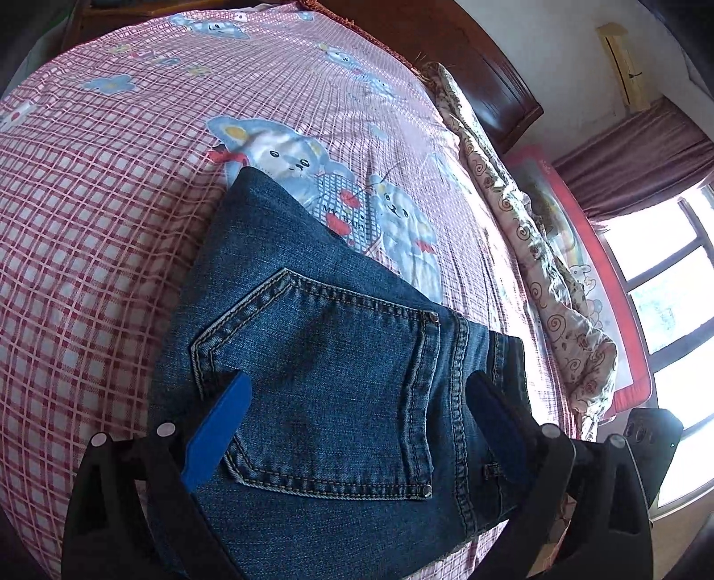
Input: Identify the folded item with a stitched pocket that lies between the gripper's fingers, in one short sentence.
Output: It is a folded pair of denim jeans.
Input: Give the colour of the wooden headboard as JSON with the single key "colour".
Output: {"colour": "brown"}
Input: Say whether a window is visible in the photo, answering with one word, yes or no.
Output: Yes
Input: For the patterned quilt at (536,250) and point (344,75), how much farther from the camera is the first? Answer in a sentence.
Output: The depth gap between point (344,75) and the farther patterned quilt at (536,250) is 179mm.
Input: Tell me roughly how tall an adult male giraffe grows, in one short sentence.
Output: An adult male giraffe grows to roughly 5 to 5.5 metres tall.
